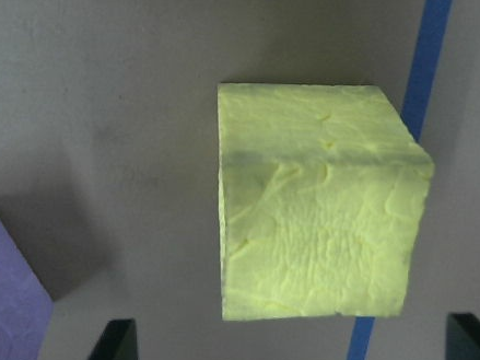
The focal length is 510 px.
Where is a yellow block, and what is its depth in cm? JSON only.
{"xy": [324, 185], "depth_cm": 14.4}
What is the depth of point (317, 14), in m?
0.183
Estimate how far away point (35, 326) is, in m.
0.213
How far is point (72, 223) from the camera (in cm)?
21.5
